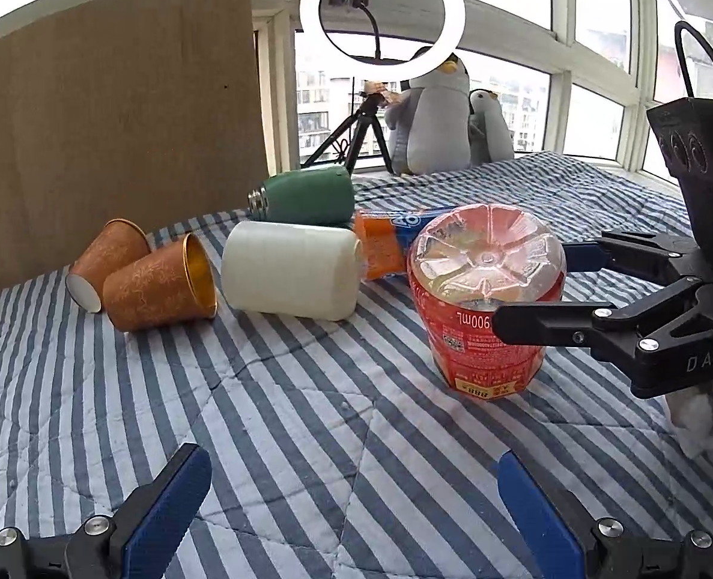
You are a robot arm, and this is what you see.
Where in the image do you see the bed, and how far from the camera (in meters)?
(52, 471), 0.155 m

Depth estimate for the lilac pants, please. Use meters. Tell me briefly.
I can't see the lilac pants here.

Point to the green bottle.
(307, 195)

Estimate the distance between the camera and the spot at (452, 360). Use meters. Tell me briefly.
Roughly 0.207 m.

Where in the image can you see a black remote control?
I don't see a black remote control.

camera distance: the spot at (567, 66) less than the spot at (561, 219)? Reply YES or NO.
NO

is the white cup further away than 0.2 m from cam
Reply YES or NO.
YES

